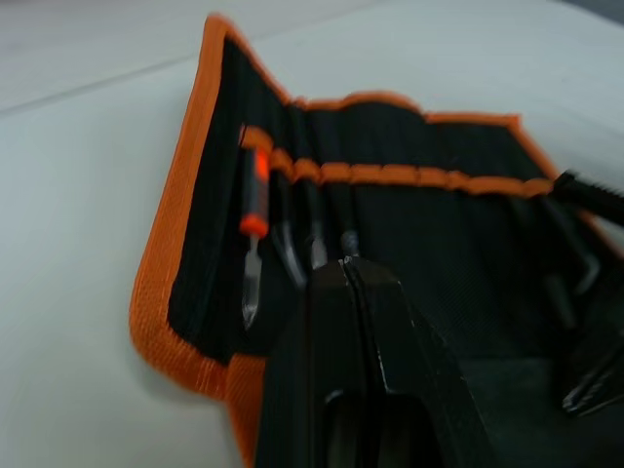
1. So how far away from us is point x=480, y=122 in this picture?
23.2 cm
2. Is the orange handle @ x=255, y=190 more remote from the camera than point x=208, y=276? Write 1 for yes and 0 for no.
1
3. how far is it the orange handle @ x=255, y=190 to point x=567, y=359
12.5 cm
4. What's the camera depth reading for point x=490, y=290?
15.5 cm
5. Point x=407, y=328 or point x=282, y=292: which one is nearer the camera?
point x=407, y=328
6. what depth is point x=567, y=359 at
13.0 cm
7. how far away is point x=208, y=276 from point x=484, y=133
18.6 cm
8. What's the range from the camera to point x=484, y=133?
22.5 cm
